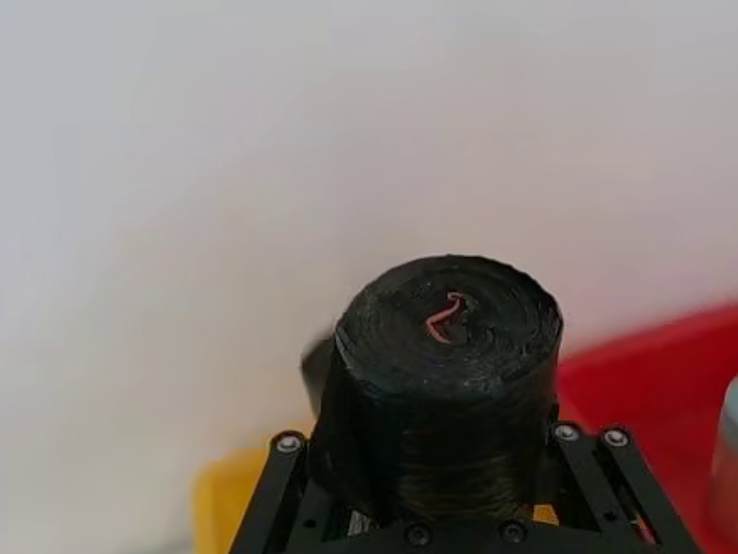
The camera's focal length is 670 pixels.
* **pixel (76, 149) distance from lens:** 28.9 cm
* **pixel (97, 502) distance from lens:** 37.3 cm
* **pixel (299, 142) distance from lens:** 31.3 cm
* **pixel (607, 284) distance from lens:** 40.2 cm
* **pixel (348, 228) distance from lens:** 34.1 cm
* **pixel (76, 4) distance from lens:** 26.5 cm
